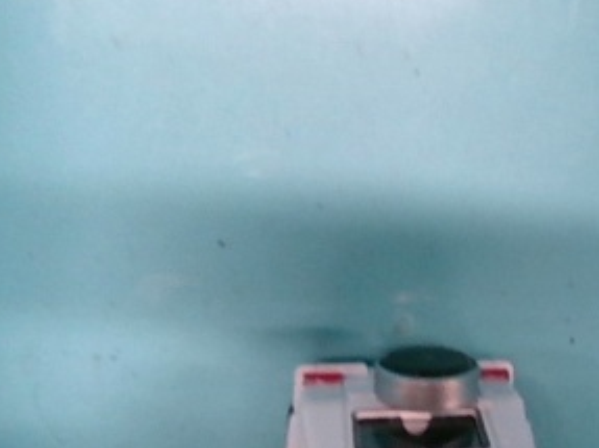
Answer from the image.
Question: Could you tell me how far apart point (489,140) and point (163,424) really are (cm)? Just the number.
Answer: 10.3

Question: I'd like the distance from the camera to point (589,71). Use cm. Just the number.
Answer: 18.5

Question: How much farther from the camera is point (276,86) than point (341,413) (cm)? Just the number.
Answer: 2.5

